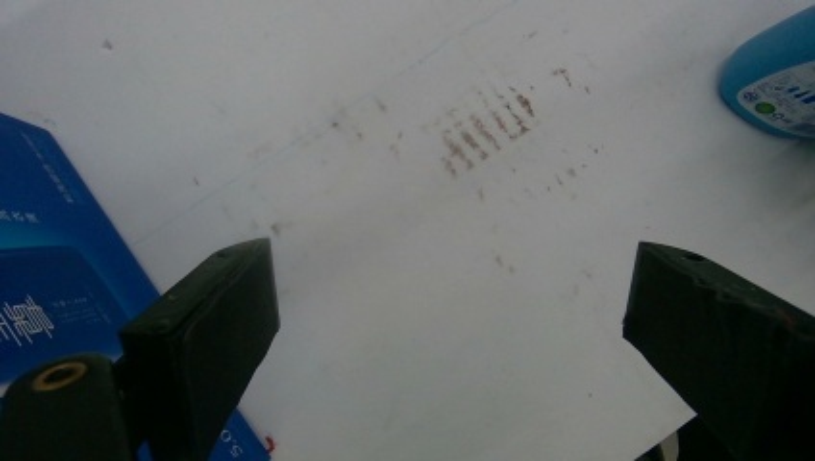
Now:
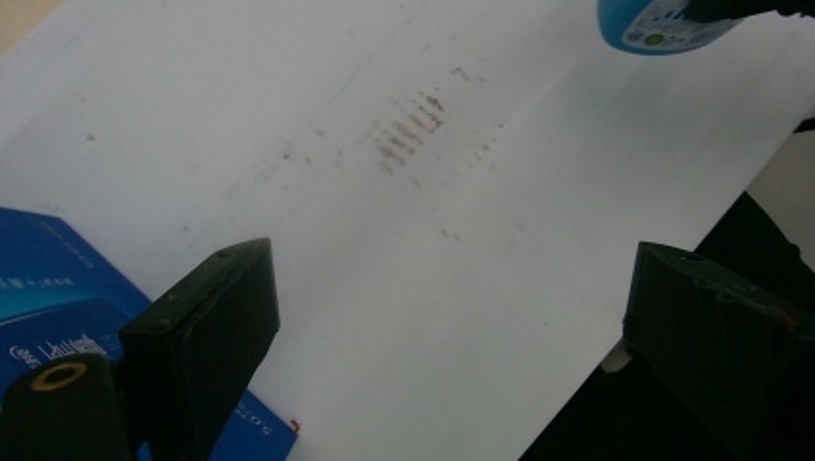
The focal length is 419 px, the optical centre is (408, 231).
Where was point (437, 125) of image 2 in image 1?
[521, 132]
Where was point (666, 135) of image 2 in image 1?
[784, 209]
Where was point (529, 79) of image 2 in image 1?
[642, 104]
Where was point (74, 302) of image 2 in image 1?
[30, 247]
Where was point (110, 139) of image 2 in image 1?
[131, 52]
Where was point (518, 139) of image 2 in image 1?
[611, 171]
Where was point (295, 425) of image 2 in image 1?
[269, 443]
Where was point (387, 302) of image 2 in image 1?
[412, 326]
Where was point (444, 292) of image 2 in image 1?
[482, 331]
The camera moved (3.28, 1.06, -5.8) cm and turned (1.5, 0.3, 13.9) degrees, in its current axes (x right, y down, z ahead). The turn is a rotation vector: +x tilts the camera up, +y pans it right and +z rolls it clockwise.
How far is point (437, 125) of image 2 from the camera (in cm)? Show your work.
Same point in image 1: (521, 132)
Lens distortion: small
Without the rotation = (521, 132) rotated by (-1.5, -0.3, -13.9) degrees = (492, 120)
Parallax in x = 492 - 437 = 55 px
Pixels from centre = 492 - 408 = 84 px
Depth = (focal length · move right - pixels from centre · move ahead) / parallax = (419 · 3.28 - 84 · (-5.8)) / 55 = (1374.32 - (-487.2)) / 55 = 1861.52 / 55 = 33.8 cm
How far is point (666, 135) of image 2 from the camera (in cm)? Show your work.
Same point in image 1: (784, 209)
Lens distortion: small
Without the rotation = (784, 209) rotated by (-1.5, -0.3, -13.9) degrees = (764, 131)
Parallax in x = 764 - 666 = 98 px
Pixels from centre = 764 - 408 = 356 px
Depth = (focal length · move right - pixels from centre · move ahead) / parallax = (419 · 3.28 - 356 · (-5.8)) / 98 = (1374.32 - (-2064.8)) / 98 = 3439.12 / 98 = 35.1 cm
